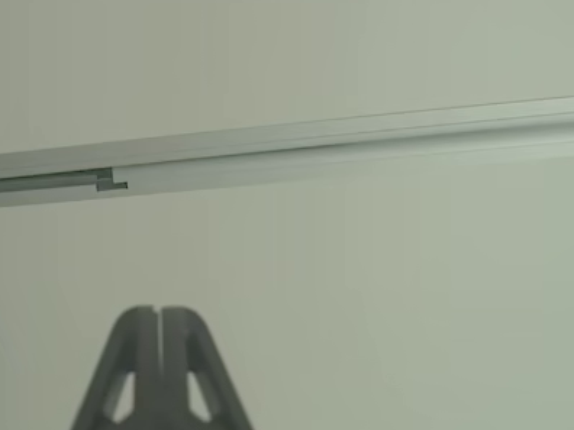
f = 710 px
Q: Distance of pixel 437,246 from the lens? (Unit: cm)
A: approximately 59.5 centimeters
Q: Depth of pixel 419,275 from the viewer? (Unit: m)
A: approximately 0.613 meters
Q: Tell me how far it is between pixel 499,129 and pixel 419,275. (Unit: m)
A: approximately 0.141 meters
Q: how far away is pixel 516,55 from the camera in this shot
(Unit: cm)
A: approximately 50.6 centimeters
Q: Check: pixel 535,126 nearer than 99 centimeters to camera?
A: yep
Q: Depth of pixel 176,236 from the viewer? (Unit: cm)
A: approximately 59.5 centimeters
